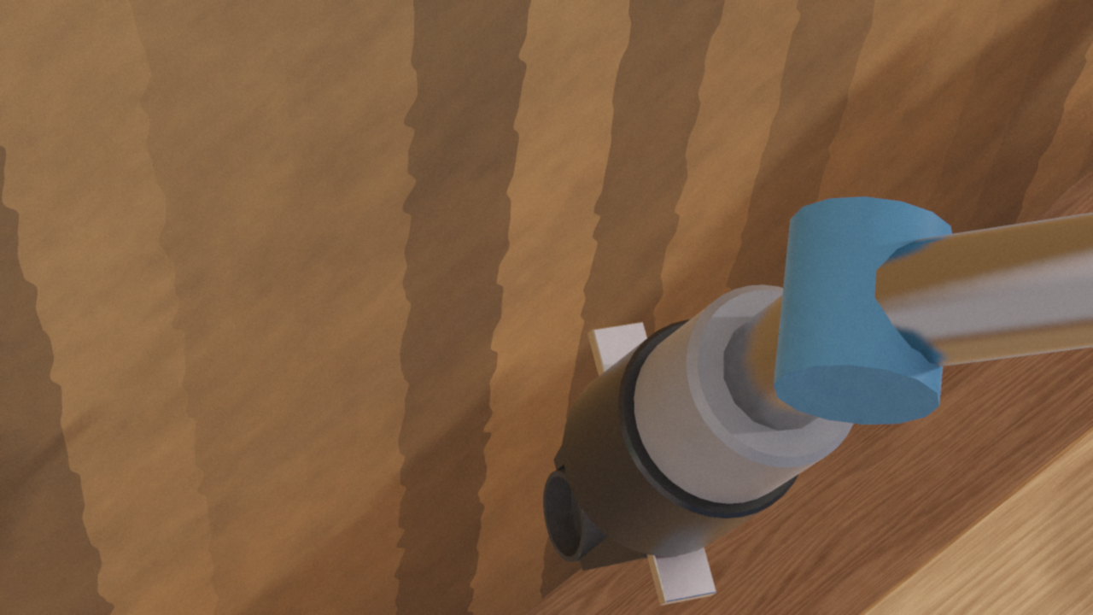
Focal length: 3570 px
From the camera, the surface at 172,559 is more distant than the surface at 749,307 by 0.38 metres.
As the crow flies, the surface at 418,432 to the surface at 825,284 is 0.61 metres.
In camera coordinates, the surface at 569,513 has a depth of 1.46 metres.
